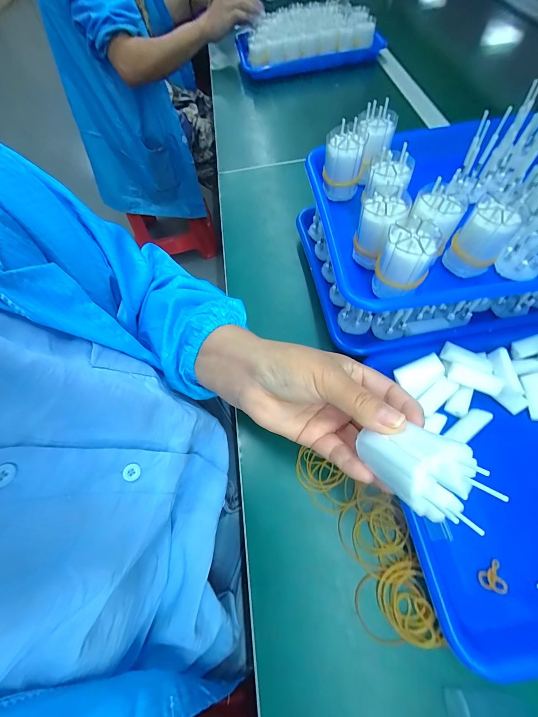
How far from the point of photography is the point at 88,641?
0.17m

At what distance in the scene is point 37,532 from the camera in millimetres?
163

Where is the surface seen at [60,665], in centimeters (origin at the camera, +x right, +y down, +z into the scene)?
(-11.1, 16.4, 15.5)

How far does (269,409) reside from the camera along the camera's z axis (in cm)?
22.5

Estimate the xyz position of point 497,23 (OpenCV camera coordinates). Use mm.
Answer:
(1166, -1710, 1489)

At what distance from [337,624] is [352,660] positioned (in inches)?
0.89

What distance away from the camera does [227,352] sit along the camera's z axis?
242mm

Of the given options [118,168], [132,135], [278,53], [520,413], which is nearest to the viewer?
[520,413]

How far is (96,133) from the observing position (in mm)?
1035

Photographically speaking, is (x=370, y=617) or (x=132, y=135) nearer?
(x=370, y=617)

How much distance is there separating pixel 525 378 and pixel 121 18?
46.10 inches

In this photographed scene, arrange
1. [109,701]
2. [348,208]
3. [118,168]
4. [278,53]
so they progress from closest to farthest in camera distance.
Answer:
[109,701] → [348,208] → [278,53] → [118,168]

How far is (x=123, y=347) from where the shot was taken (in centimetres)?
23.6

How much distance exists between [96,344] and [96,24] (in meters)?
0.97

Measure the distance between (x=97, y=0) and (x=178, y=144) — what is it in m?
0.36

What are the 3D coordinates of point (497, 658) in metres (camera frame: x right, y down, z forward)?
(0.154, 0.203, 0.197)

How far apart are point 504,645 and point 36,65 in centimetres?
161.7

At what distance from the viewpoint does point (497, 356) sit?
29.0 centimetres

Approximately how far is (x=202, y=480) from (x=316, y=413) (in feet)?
0.45

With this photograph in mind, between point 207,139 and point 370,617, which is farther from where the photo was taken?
point 207,139

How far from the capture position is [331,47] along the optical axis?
0.69 m

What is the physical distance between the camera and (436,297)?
241 millimetres

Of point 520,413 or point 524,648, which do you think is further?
point 520,413
